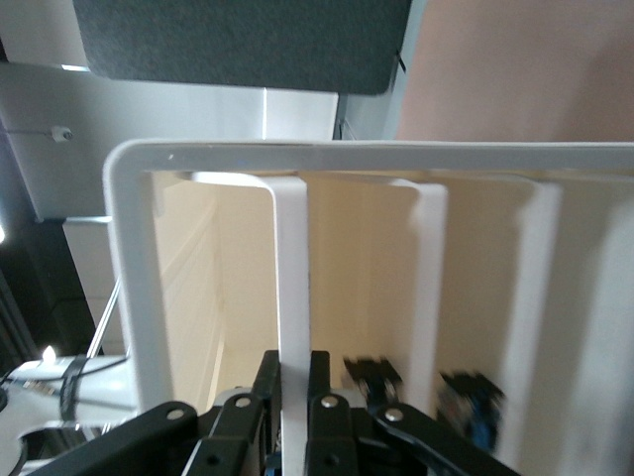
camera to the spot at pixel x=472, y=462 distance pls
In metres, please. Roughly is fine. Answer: approx. 0.09 m
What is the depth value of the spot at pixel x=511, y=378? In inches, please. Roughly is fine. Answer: approx. 9 in
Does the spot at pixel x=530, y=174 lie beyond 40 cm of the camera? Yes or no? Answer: no
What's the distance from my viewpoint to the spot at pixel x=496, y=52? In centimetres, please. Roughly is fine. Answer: approx. 39 cm
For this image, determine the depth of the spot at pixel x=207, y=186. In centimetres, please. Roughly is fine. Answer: approx. 31 cm
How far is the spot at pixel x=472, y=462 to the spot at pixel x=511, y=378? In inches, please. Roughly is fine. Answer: approx. 6 in
